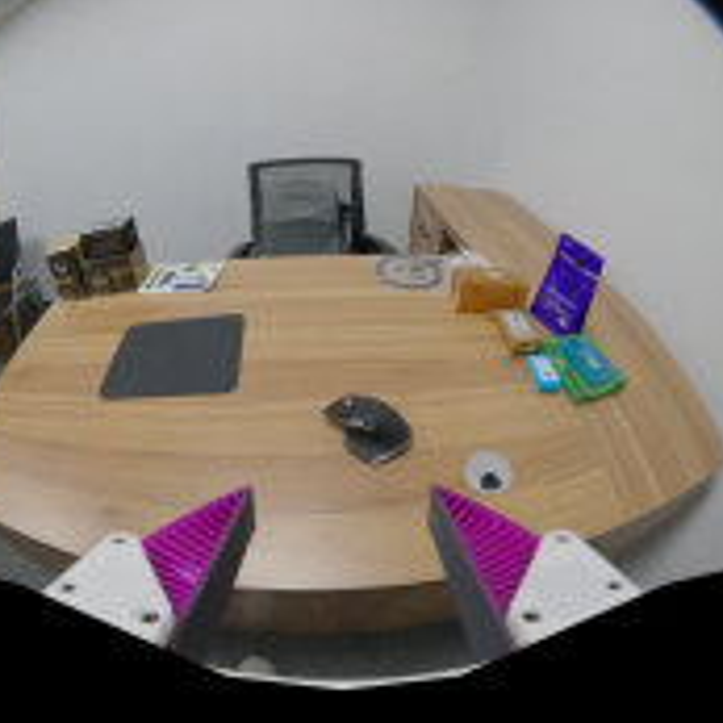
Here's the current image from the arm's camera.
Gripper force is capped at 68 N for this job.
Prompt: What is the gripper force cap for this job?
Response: 68 N

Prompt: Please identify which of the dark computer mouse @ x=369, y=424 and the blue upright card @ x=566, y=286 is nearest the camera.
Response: It looks like the dark computer mouse is nearer.

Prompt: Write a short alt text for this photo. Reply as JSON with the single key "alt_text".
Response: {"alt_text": "A gripper with magenta fingers facing a wooden desk with assorted items on it and an office chair behind it"}

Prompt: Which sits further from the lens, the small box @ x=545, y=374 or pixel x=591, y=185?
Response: Pixel x=591, y=185 is the more distant one.

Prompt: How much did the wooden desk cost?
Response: The photo doesn't show what the desk cost, so I can't tell.

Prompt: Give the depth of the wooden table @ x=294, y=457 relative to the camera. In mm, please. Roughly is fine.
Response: Depth: 460mm.

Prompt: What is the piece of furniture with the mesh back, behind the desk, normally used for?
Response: Sitting on

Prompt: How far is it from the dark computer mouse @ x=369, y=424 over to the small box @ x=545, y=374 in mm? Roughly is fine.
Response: Around 330mm, point to point.

